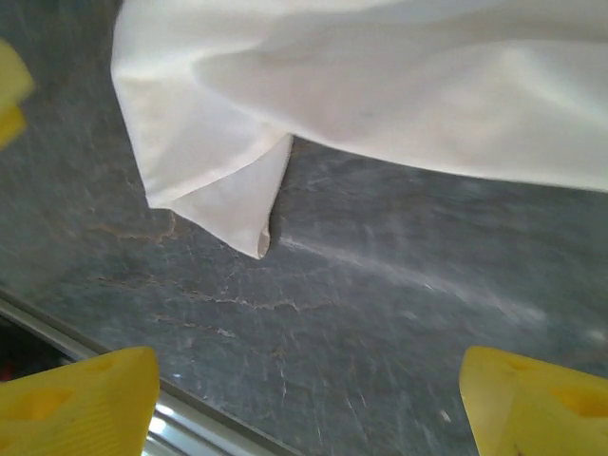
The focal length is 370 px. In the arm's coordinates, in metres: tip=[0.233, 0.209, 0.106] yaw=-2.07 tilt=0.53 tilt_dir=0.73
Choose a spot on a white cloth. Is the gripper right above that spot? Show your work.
White cloth: at (471, 87)
Spot straight below the gripper: (404, 253)
Gap right in the picture ≈ 0.022 m
Gap up in the picture ≈ 0.070 m
Picture right, in the arm's axes = (cos(yaw), sin(yaw)) = (cos(-2.07), sin(-2.07)) = (-0.479, -0.878)
Picture up, in the arm's axes = (-sin(yaw), cos(yaw)) = (0.878, -0.479)
Move = gap right · picture right + gap up · picture up = 0.022 · (-0.479, -0.878) + 0.070 · (0.878, -0.479) = (0.051, -0.053) m
Goal = tip + move = (0.233, 0.209) + (0.051, -0.053) = (0.284, 0.156) m
Length of the move = √(0.051² + (-0.053)²) = 0.074 m
Lined up (within 0.02 m)? 0.074 ≥ 0.02, so no
